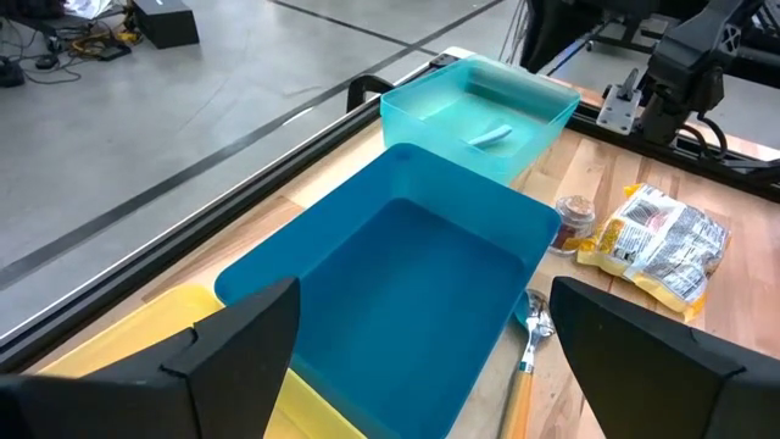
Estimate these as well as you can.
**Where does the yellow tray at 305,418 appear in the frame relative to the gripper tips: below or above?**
Below.

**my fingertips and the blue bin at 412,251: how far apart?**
0.296 meters.

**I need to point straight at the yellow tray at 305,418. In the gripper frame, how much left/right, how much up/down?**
Left 0.068 meters, then down 0.151 meters.

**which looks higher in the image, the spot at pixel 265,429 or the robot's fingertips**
The robot's fingertips.

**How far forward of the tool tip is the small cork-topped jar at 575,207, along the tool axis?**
0.280 meters.

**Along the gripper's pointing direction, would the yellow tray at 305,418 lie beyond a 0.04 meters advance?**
Yes.

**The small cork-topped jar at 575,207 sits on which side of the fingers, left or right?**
Right.

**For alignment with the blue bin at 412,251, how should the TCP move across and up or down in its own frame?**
Right 0.008 meters, then down 0.110 meters.

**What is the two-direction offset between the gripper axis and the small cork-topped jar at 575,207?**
Right 0.171 meters, then down 0.064 meters.

